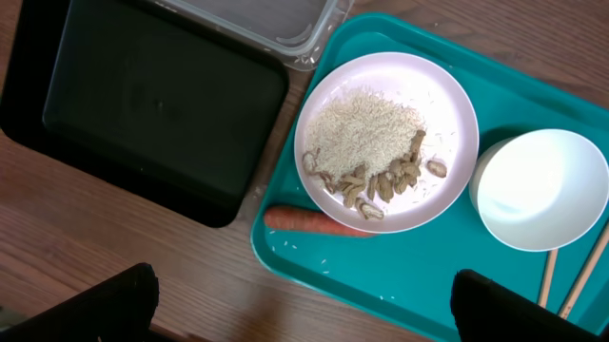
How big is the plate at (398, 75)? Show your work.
Physical size ≈ 18.6 cm
Opposite edges: (320, 208), (452, 77)
Size in the image = √((452 - 320)² + (208 - 77)²) = 186 px
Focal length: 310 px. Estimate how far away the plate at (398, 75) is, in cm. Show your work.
Distance from the camera = focal length × physical size / size in the image = 310 × 18.6 / 186 = 31.0 cm
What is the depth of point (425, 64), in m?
0.30
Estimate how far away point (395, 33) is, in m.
0.31
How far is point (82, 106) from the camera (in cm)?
34.9
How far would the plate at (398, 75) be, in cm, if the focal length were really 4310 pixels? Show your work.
Distance from the camera = focal length × physical size / size in the image = 4310 × 18.6 / 186 = 431.0 cm
